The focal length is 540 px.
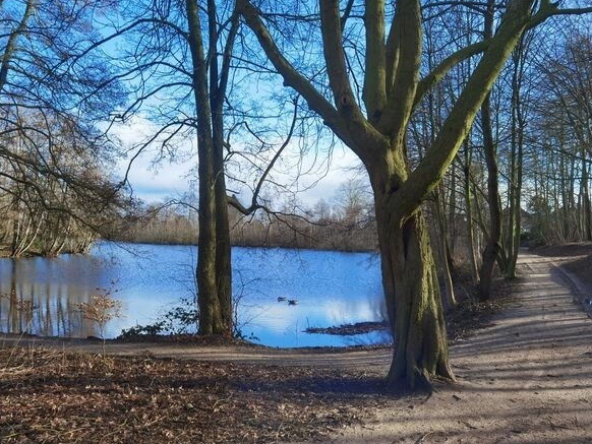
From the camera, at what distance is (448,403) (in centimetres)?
529

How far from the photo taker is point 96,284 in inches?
1028

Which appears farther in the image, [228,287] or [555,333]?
[228,287]

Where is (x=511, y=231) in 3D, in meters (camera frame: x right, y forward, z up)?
(8.74, 21.90, -0.37)

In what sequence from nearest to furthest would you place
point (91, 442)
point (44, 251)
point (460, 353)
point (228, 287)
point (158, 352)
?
point (91, 442)
point (460, 353)
point (158, 352)
point (228, 287)
point (44, 251)

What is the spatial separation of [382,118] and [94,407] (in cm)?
419

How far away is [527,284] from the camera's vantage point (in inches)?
748

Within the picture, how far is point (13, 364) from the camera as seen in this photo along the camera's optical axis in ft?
21.3

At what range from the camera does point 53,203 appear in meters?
14.1

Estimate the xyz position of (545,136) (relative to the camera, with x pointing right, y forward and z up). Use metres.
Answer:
(12.59, 27.24, 4.31)

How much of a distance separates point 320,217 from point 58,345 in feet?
23.5

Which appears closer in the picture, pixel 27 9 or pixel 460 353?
pixel 460 353

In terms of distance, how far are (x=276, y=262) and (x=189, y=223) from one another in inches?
521

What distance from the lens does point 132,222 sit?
13047 millimetres

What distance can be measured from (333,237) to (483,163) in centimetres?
1025

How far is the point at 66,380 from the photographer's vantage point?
5.77m

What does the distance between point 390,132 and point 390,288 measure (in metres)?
1.75

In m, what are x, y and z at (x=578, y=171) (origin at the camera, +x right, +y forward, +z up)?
(21.02, 40.17, 3.79)

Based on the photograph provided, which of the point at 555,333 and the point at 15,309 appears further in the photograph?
the point at 15,309

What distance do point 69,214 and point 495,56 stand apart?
1137 cm

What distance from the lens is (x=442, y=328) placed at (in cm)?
596

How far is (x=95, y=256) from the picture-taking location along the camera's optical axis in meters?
16.1

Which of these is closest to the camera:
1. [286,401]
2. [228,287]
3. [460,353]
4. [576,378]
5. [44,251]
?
[286,401]
